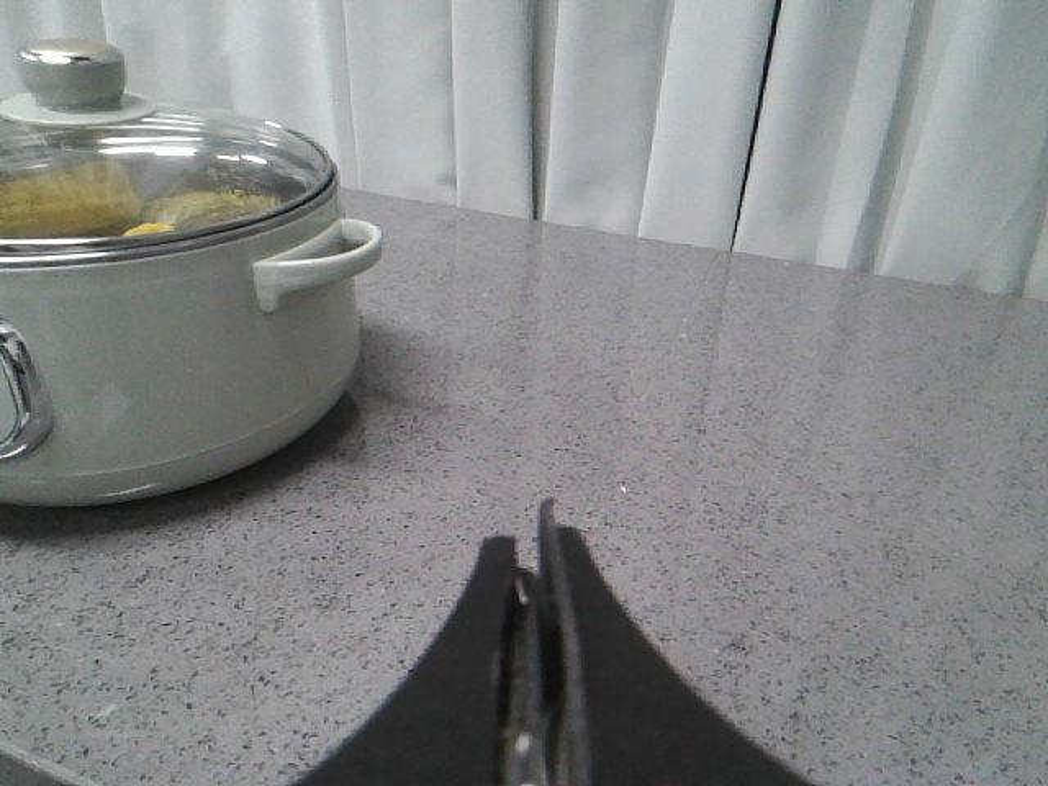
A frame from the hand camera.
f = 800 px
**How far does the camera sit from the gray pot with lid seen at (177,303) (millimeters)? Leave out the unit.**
346

